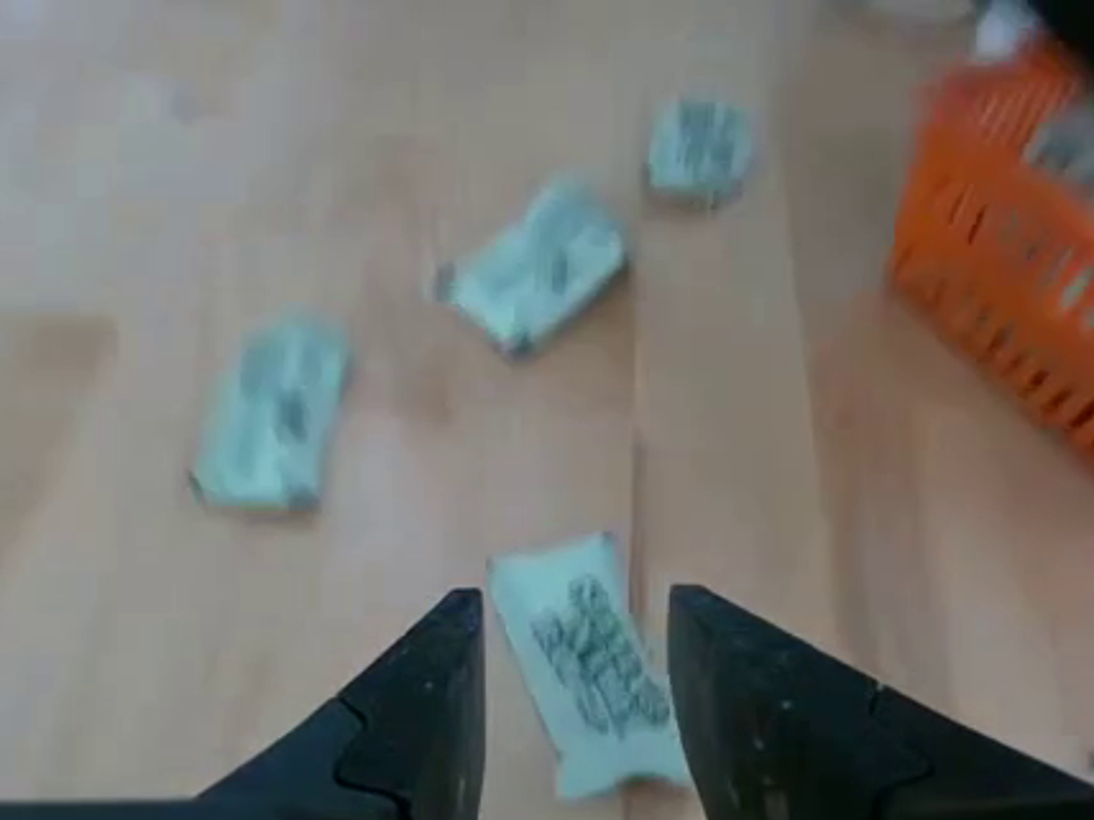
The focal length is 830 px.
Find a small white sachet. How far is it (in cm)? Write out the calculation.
Position in the image: (601, 698)
Edges: (547, 551), (626, 781)
Apparent span = √((626 - 547)² + (781 - 551)²) = 243 px
True span ≈ 5.2 cm
Distance from the camera = focal length × true span / apparent span = 830 × 5.2 / 243 = 17.8 cm
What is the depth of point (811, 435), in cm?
21.6
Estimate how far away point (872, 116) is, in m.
0.295
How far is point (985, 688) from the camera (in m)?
0.181
